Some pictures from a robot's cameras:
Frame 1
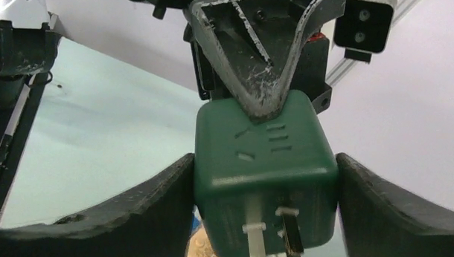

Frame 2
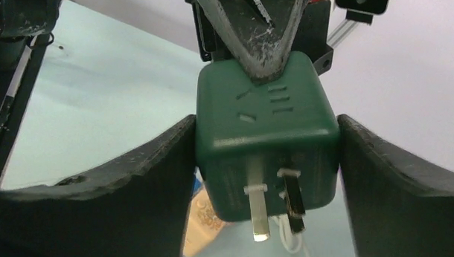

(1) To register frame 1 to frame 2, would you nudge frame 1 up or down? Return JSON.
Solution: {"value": "up"}
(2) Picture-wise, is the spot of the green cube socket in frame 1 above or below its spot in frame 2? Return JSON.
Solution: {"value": "below"}
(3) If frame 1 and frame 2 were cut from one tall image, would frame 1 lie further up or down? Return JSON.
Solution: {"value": "up"}
